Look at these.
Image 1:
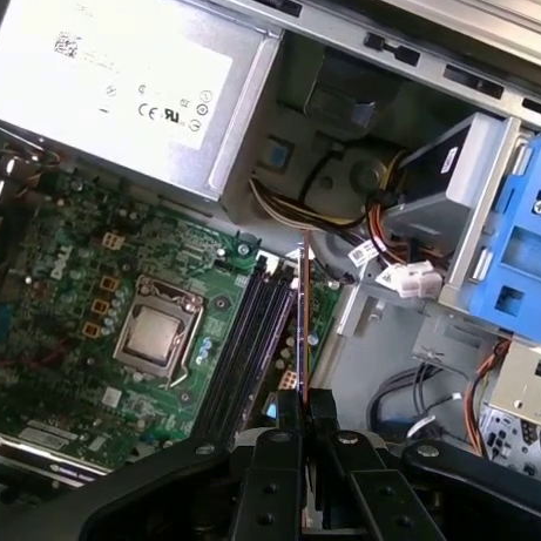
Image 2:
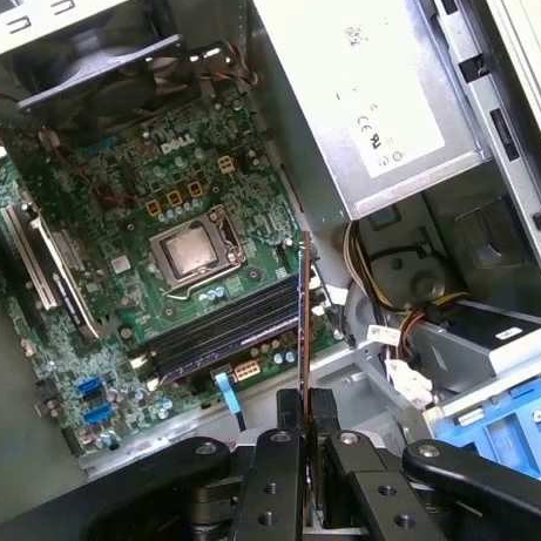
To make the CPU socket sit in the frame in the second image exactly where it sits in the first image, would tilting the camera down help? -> no
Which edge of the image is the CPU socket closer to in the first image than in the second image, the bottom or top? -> bottom
